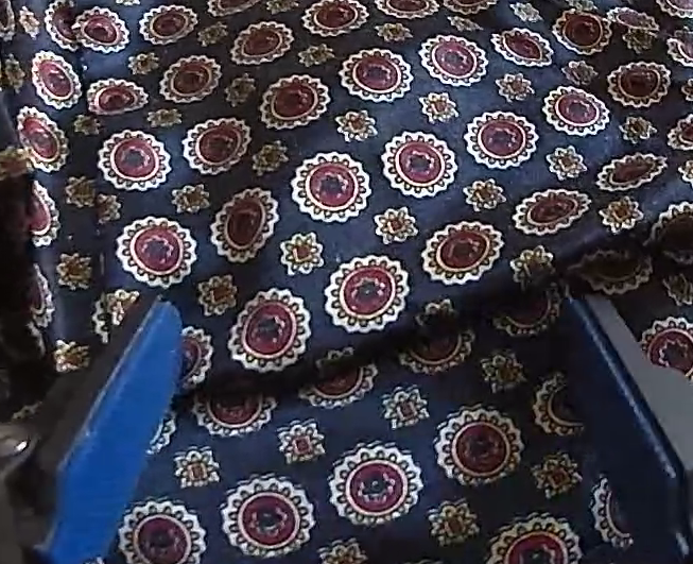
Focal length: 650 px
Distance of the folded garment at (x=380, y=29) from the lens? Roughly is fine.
16 centimeters.
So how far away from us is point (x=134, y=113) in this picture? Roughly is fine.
16 centimeters.
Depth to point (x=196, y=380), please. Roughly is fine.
13 centimeters.
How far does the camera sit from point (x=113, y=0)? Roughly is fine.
17 centimeters.
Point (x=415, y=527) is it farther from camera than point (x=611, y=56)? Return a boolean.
False
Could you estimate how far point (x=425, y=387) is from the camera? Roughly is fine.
13 centimeters.
